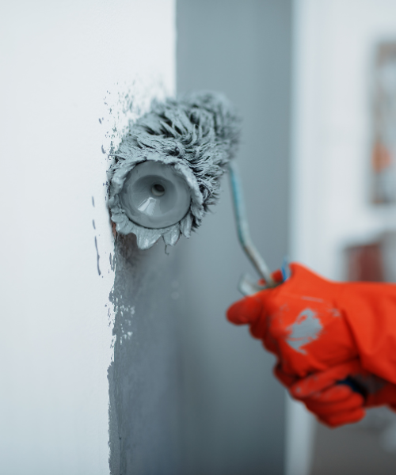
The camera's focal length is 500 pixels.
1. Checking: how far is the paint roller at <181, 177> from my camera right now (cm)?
31.7 cm.
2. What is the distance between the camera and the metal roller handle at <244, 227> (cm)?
43.8 cm.
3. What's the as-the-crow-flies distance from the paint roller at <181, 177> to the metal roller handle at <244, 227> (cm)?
13.5 cm.
